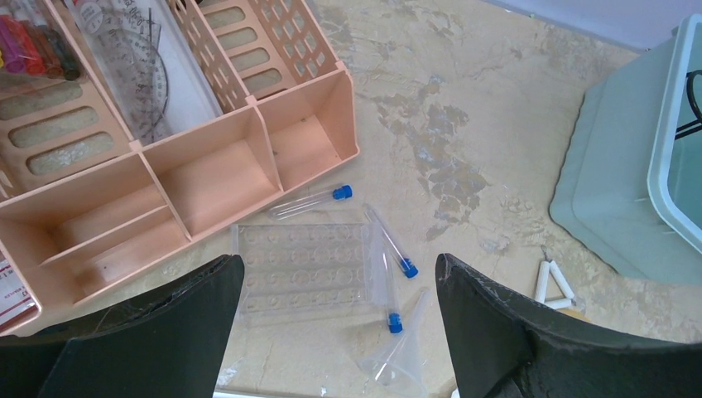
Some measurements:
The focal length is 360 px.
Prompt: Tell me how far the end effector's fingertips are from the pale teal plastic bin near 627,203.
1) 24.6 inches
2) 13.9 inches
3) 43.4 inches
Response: 2)

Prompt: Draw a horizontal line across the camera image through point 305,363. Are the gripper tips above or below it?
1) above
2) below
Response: 1)

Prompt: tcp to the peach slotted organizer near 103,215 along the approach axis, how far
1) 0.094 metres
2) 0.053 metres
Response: 1)

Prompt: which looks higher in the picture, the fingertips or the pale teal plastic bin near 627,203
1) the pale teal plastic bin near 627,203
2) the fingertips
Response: 1)

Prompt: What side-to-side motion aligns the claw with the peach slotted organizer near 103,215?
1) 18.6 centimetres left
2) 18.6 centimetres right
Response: 1)

